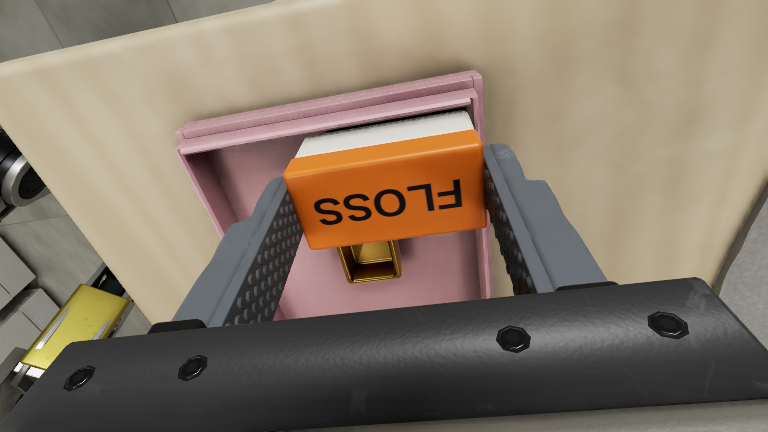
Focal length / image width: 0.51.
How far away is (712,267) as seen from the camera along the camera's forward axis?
0.225 meters

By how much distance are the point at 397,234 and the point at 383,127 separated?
4.3 centimetres

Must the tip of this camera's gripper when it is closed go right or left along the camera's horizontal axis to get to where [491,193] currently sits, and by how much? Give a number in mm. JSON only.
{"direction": "right", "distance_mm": 33}

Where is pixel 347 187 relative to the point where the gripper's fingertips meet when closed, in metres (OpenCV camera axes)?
(-0.014, 0.002, -0.013)

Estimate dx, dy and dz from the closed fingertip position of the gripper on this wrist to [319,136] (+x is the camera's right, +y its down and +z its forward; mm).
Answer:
(-28, -20, 10)

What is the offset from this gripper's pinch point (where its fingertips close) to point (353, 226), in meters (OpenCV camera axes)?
(-0.013, 0.016, -0.004)

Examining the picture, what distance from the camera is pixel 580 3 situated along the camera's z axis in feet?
0.506

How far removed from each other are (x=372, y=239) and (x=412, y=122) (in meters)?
0.048

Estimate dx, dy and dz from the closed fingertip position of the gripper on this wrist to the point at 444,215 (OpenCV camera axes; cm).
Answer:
(2.0, 1.2, -0.8)

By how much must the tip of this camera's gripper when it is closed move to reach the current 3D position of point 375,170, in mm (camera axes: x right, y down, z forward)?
(-5, -3, -17)

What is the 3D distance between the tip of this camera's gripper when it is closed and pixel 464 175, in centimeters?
3.1

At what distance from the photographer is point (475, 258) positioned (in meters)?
0.217

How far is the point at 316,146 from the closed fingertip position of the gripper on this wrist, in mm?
31

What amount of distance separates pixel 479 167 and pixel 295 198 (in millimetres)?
65

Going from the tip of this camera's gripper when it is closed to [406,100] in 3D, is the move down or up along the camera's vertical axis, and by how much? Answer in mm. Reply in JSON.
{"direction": "up", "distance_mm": 35}

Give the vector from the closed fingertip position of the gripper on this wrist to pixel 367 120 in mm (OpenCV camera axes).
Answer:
(-8, -25, 4)

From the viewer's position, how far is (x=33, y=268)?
1.402 metres

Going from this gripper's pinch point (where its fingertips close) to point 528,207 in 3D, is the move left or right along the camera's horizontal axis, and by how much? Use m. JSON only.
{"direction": "right", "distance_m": 0.036}

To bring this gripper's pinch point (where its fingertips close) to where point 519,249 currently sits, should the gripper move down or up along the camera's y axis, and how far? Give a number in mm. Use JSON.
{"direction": "down", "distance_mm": 20}

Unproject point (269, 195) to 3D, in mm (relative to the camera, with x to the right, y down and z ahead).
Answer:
(-40, -7, 139)
